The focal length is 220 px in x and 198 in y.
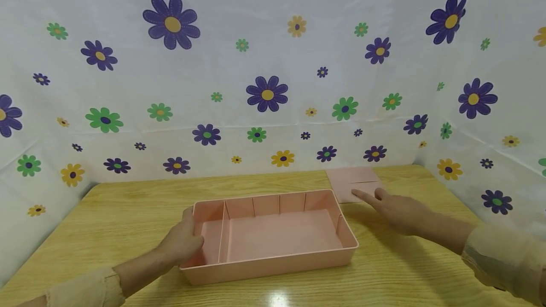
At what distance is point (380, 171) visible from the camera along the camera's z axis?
2.222 feet

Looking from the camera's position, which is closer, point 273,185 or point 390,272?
point 390,272

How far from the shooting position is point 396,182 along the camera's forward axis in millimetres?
639

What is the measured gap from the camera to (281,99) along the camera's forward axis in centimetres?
53.0

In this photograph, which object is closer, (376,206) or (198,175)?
(376,206)

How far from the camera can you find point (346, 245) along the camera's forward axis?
45.7cm

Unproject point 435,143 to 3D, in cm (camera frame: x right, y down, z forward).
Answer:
(44.9, -3.3, 63.7)

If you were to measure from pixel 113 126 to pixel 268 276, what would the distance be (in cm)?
51.1

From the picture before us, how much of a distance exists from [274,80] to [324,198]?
32.9 cm

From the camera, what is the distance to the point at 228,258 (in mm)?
439

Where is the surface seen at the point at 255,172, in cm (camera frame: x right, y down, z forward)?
(-8.0, 6.5, 66.0)

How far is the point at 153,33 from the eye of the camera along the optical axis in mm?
423

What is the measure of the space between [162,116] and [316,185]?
0.449 meters

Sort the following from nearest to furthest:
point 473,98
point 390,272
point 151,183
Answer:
point 390,272
point 473,98
point 151,183

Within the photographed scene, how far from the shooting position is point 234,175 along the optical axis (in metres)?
0.656

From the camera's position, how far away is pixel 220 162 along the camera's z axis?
0.628 m

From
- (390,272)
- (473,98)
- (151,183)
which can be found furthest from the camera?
(151,183)

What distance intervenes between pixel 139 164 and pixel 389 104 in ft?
2.296

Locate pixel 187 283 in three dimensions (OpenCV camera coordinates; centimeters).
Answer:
(-17.3, 26.4, 39.8)

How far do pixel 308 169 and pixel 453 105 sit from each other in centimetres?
42.0

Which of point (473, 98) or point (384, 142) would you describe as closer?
point (473, 98)

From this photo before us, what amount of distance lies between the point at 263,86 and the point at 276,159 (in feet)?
0.789

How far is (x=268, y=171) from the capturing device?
2.170 ft
